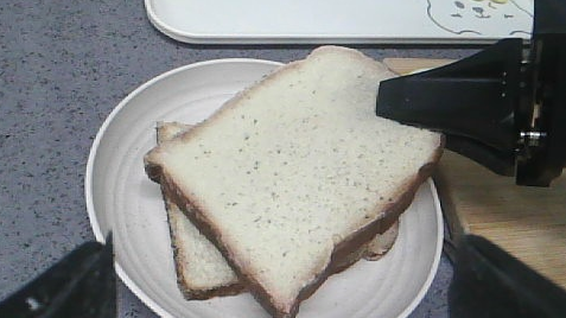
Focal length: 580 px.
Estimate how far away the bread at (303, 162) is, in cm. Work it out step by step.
Actual size: about 10.3 cm
Opposite edges: (243, 92), (369, 239)
Size in pixels = sqrt((369 - 243)^2 + (239 - 92)^2) = 194 px
Distance from the camera = focal length * actual size / size in pixels = 580 * 10.3 / 194 = 30.8 cm
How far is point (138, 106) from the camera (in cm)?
34.4
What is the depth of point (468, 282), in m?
0.098
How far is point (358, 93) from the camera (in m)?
0.330
